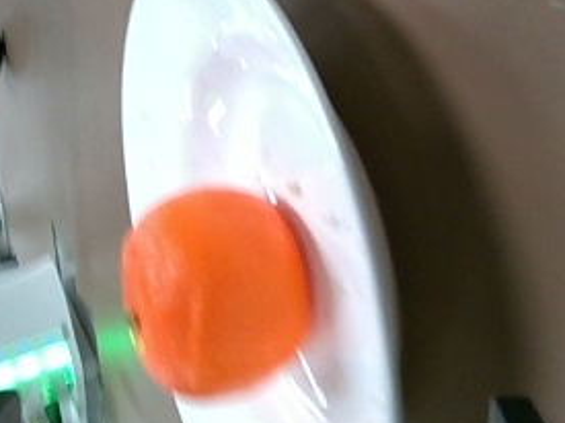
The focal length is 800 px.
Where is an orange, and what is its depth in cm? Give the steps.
Position in the image: (218, 292)
Edge pixels: (189, 190), (249, 388)
Size in the image = sqrt((249 - 189)^2 + (388 - 190)^2) = 207 px
Physical size: about 6.6 cm
Depth = focal length * physical size / size in the image = 800 * 6.6 / 207 = 25.5 cm
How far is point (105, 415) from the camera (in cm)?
74.6
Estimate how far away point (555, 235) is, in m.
0.170
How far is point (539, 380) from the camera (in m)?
0.181
